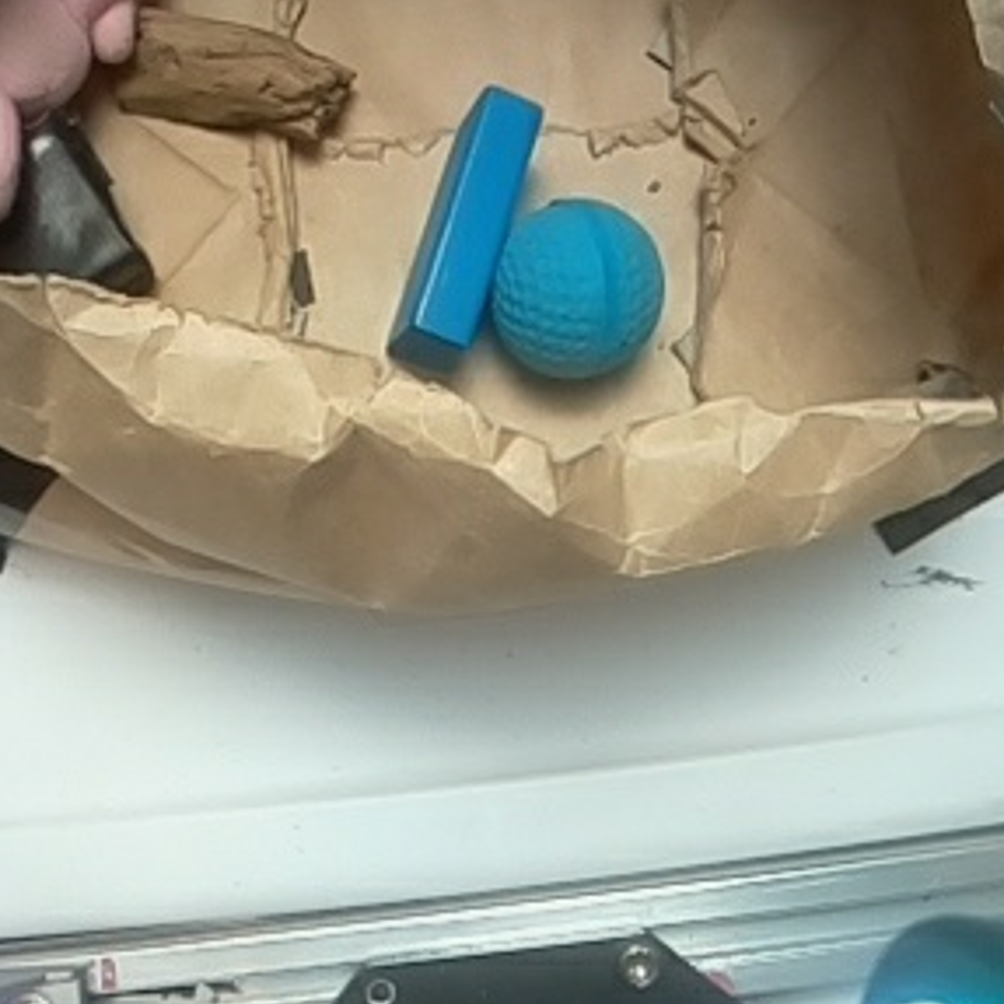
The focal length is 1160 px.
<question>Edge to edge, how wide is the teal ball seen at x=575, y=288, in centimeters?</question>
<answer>3.9</answer>
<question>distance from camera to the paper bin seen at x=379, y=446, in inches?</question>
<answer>6.6</answer>
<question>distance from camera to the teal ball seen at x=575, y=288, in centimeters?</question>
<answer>25.5</answer>
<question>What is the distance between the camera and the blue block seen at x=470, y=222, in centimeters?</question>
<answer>26.2</answer>
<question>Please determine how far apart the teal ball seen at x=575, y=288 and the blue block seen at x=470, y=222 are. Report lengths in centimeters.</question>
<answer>2.9</answer>
